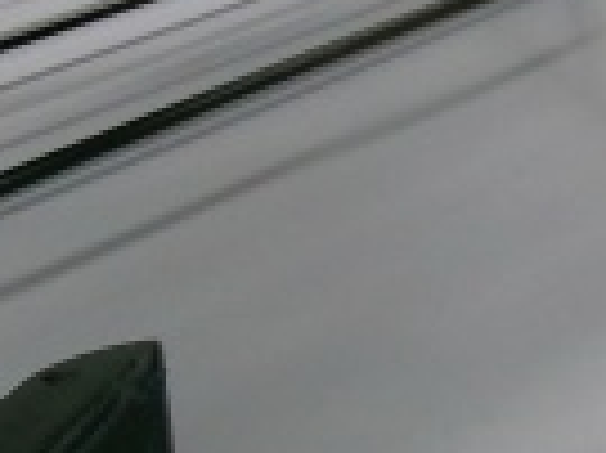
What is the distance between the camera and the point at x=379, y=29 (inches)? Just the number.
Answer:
10
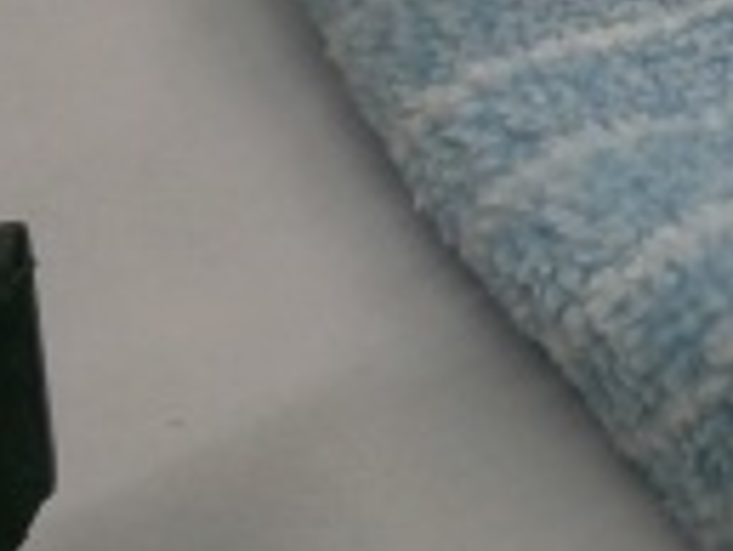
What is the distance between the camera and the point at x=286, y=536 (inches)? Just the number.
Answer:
5
